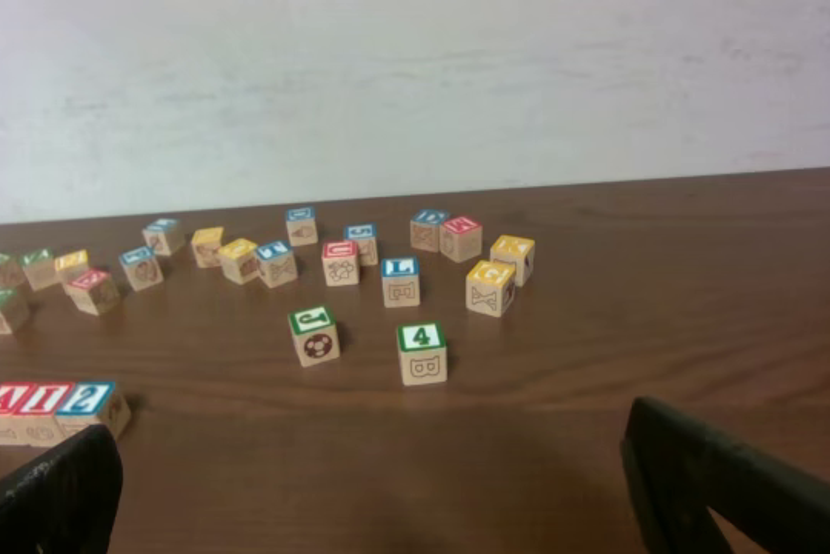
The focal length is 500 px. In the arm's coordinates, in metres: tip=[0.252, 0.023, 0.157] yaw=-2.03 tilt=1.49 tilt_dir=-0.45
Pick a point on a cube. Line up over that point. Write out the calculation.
Cube: pixel (492, 274)
Where the gripper would land: below the image
Offset right in the image ≈ 0.093 m
Offset up in the image ≈ 0.274 m
Image right, in the arm's axes = (cos(yaw), sin(yaw)) = (cos(-2.03), sin(-2.03)) = (-0.443, -0.896)
Image up, in the arm's axes = (-sin(yaw), cos(yaw)) = (0.896, -0.443)
Move = offset right × image right + offset up × image up = 0.093 × (-0.443, -0.896) + 0.274 × (0.896, -0.443) = (0.204, -0.205) m
Goal = tip + move = (0.252, 0.023) + (0.204, -0.205) = (0.456, -0.182) m
Length of the move = √(0.204² + (-0.205)²) = 0.289 m
Already lined up (within 0.02 m)? 0.289 ≥ 0.02, so no
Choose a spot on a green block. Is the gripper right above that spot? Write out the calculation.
Green block: pixel (308, 320)
Where the gripper would land: below the image
Offset right in the image ≈ -0.049 m
Offset up in the image ≈ 0.237 m
Image right, in the arm's axes = (cos(yaw), sin(yaw)) = (cos(-2.03), sin(-2.03)) = (-0.443, -0.896)
Image up, in the arm's axes = (-sin(yaw), cos(yaw)) = (0.896, -0.443)
Move = offset right × image right + offset up × image up = -0.049 × (-0.443, -0.896) + 0.237 × (0.896, -0.443) = (0.234, -0.061) m
Goal = tip + move = (0.252, 0.023) + (0.234, -0.061) = (0.486, -0.038) m
Length of the move = √(0.234² + (-0.061)²) = 0.242 m
Lined up (within 0.02 m)? 0.242 ≥ 0.02, so no
